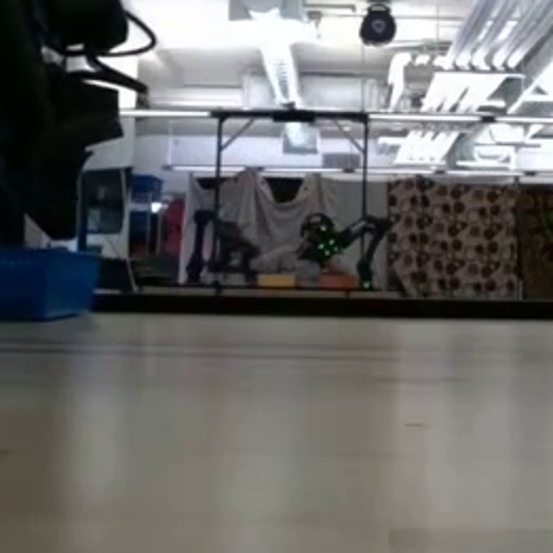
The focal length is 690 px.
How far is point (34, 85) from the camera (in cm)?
54.9
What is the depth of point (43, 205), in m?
0.565
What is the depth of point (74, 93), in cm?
57.9
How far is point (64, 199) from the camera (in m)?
0.576
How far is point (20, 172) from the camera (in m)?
0.546
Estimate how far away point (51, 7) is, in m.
0.569
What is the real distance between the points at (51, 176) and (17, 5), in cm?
13.6
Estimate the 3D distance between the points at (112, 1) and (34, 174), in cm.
16.7
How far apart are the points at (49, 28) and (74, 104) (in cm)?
6.6
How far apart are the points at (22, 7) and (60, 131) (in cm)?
12.4
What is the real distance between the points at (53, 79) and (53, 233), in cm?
13.1
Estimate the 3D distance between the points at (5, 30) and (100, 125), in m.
0.108
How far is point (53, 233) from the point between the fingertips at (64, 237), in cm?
1.0
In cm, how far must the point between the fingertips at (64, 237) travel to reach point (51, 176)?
5.9
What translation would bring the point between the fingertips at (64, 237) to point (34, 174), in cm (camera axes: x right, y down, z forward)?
-0.4, -5.2, -5.0
